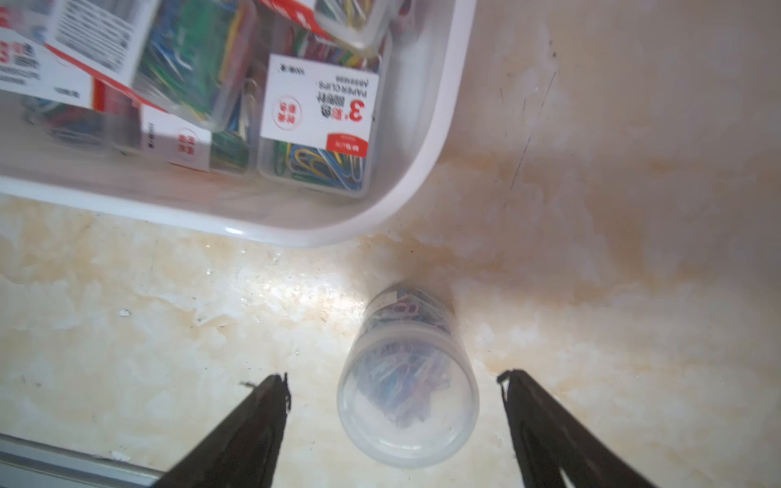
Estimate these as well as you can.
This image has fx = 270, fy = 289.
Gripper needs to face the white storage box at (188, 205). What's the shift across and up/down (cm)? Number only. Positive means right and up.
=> [-7.4, +5.4]
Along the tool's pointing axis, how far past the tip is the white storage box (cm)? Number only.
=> 3.0
